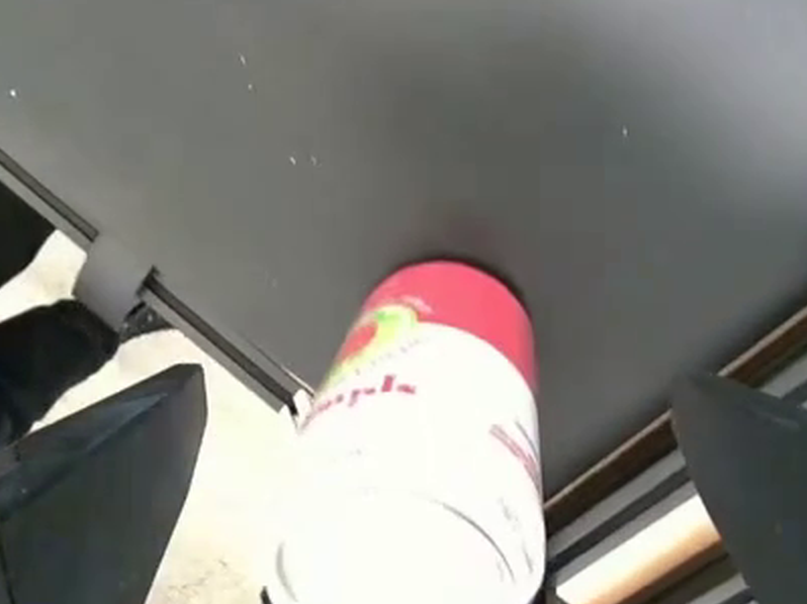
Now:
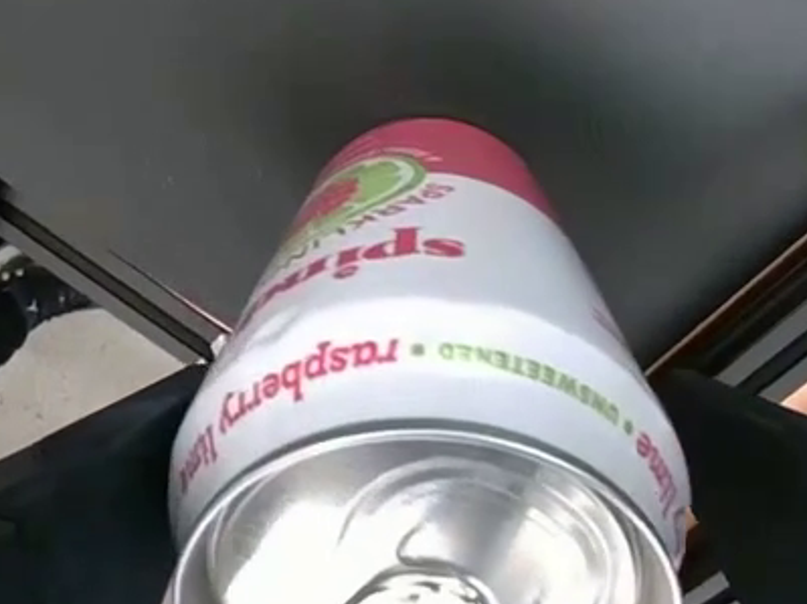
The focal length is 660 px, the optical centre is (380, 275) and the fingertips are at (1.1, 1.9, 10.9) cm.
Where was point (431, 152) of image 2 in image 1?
[428, 303]
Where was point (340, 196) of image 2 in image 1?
[365, 339]
